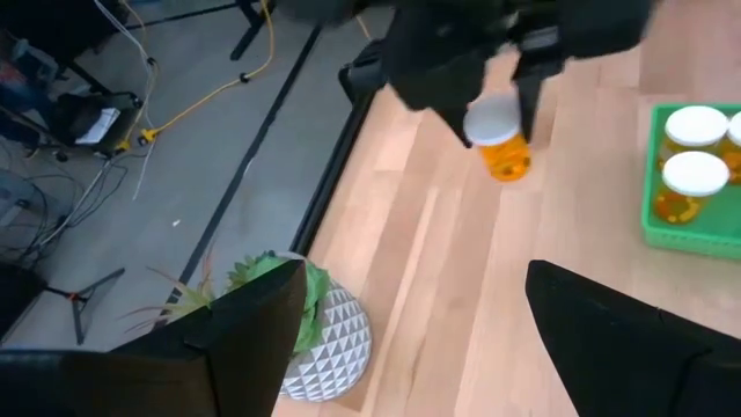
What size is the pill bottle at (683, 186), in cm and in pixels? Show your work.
Physical span ~ 7.4 cm
Edge pixels: (657, 216), (711, 156)
Span in pixels = sqrt((711 - 657)**2 + (216 - 156)**2) = 81 px
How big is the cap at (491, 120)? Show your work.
Physical span ~ 4.2 cm
Edge pixels: (463, 120), (519, 120)
Span in pixels = 519 - 463 = 56 px
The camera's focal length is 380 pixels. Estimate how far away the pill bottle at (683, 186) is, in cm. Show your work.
Depth = focal length * physical span / span in pixels = 380 * 7.4 / 81 = 34.7 cm
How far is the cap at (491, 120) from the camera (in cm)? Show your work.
Depth = focal length * physical span / span in pixels = 380 * 4.2 / 56 = 28.5 cm
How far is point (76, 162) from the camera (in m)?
2.907
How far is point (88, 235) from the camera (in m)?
2.343
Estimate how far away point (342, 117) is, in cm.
205.9
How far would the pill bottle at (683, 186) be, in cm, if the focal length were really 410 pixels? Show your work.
Depth = focal length * physical span / span in pixels = 410 * 7.4 / 81 = 37.5 cm
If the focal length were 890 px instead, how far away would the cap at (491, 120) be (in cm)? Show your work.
Depth = focal length * physical span / span in pixels = 890 * 4.2 / 56 = 66.8 cm
